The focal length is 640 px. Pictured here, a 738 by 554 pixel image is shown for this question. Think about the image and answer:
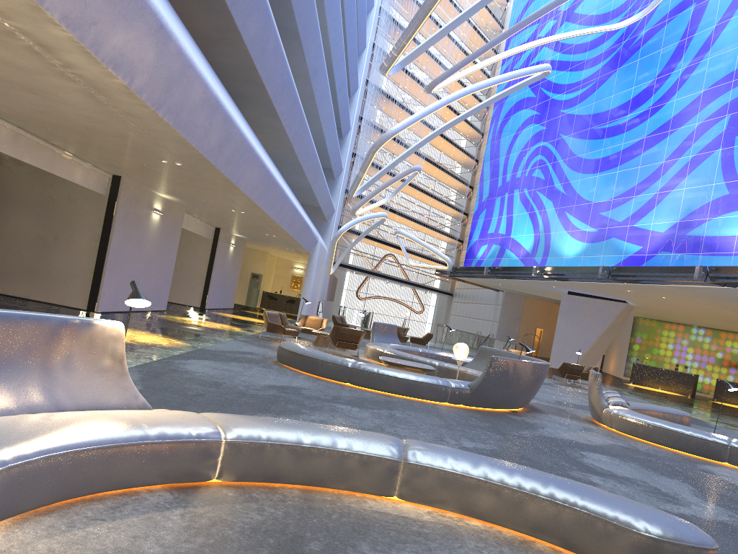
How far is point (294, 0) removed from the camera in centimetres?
1615

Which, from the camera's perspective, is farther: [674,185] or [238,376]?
[674,185]

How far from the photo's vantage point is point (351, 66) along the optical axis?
34.4m

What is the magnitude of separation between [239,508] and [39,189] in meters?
14.4

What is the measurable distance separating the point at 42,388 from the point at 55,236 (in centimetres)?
1320

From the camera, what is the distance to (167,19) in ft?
24.9

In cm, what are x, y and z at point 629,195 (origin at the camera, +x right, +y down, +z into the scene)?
(1119, -445, 2743)

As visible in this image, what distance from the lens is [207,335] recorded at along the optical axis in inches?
604

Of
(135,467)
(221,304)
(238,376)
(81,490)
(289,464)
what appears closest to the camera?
(81,490)

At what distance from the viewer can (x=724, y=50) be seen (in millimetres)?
23815

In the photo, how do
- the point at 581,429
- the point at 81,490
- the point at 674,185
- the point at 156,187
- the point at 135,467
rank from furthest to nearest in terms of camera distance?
the point at 674,185
the point at 156,187
the point at 581,429
the point at 135,467
the point at 81,490

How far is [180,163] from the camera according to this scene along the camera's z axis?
40.5ft

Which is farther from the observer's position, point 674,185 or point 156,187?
point 674,185

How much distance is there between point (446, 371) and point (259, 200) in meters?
6.50

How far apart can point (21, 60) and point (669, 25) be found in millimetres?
27232

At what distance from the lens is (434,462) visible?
15.8ft

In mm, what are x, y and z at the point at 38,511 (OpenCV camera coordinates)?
(-1799, 1158, 3477)

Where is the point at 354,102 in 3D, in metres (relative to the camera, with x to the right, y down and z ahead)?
(-0.91, -12.09, 39.30)

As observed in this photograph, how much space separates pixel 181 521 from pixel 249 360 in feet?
27.4

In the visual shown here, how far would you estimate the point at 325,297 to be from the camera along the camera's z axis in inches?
1768

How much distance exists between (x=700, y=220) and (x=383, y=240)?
92.2ft

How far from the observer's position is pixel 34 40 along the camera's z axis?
6.52 m

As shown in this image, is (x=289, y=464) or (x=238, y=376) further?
(x=238, y=376)
